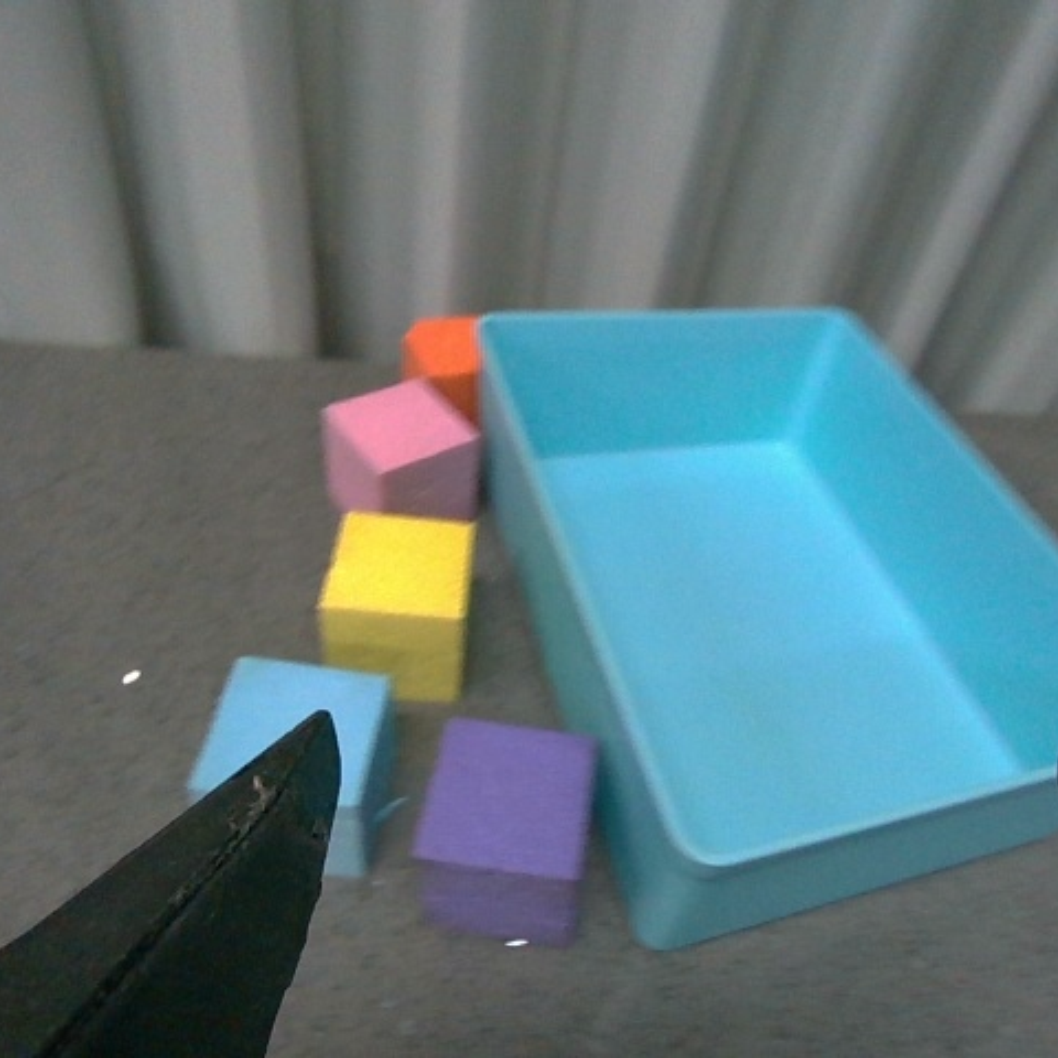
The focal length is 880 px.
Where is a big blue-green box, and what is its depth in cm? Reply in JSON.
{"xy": [823, 644], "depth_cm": 48.3}
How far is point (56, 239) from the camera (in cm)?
51.6
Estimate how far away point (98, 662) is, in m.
0.398
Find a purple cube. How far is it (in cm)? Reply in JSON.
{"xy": [501, 838], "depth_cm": 30.4}
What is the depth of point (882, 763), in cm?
43.0
